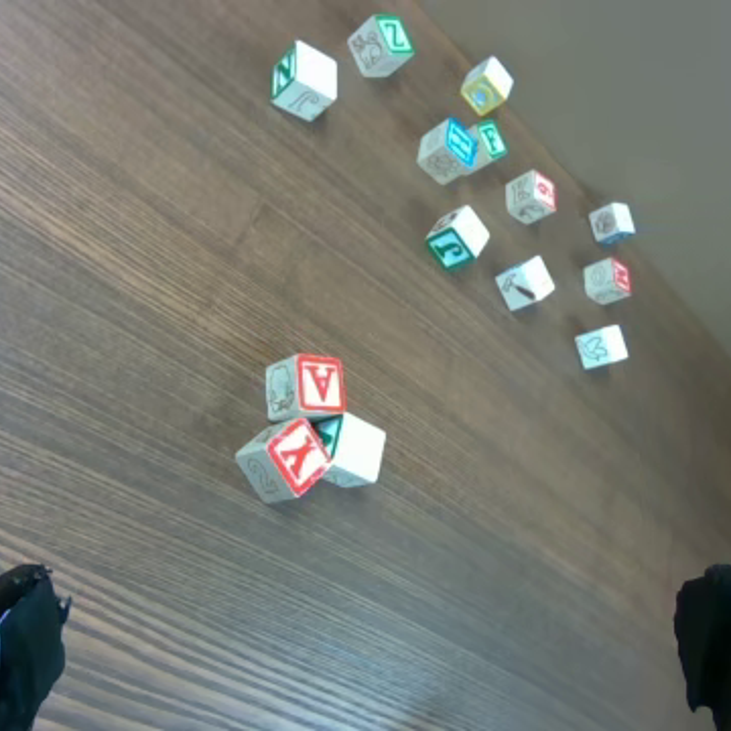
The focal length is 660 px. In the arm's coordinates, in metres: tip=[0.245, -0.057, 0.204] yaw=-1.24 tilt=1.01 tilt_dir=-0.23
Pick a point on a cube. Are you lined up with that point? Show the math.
Cube: pixel (305, 74)
Where the gripper would land if lowered straight down: (8, 599)
Error right in the picture ~ 0.099 m
Error up in the picture ~ 0.297 m
Picture right, in the arm's axes = (cos(yaw), sin(yaw)) = (cos(-1.24), sin(-1.24)) = (0.325, -0.946)
Picture up, in the arm's axes = (-sin(yaw), cos(yaw)) = (0.946, 0.325)
Move = error right * picture right + error up * picture up = 0.099 * (0.325, -0.946) + 0.297 * (0.946, 0.325) = (0.313, 0.003) m
Target = tip + move = (0.245, -0.057) + (0.313, 0.003) = (0.558, -0.054) m
Distance to move = sqrt(0.313**2 + 0.003**2) = 0.313 m
Lined up (within 0.02 m)? 0.313 >= 0.02, so no
